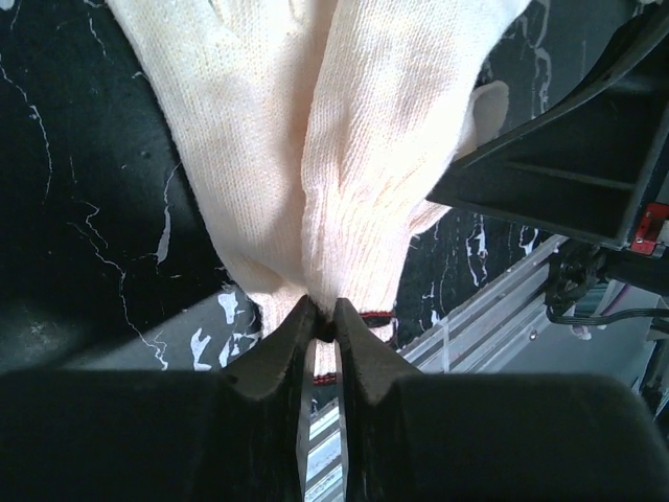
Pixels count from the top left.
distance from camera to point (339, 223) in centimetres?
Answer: 14.8
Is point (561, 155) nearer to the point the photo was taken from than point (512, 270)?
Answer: yes
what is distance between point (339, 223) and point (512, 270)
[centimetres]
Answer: 20.3
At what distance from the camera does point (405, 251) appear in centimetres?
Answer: 18.2
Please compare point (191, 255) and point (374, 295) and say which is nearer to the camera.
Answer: point (191, 255)
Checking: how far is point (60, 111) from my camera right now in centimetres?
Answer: 10.8
